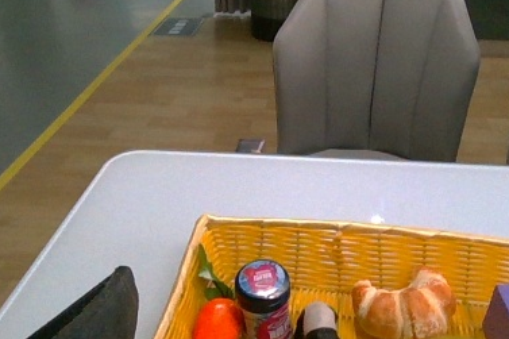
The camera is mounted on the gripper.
how far forward along the approach axis is the carrot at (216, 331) relative to the finger tips
(Unit: centimeters) Answer in JSON. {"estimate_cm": 26.0}
in my own camera frame should I move up or down so I'm pointing straight at the carrot
Answer in JSON. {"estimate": "down"}
Find the left/right offset of the carrot relative to the tips of the gripper. (Unit: centimeters) Answer in JSON. Use signs: + is right. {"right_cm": -8.0}
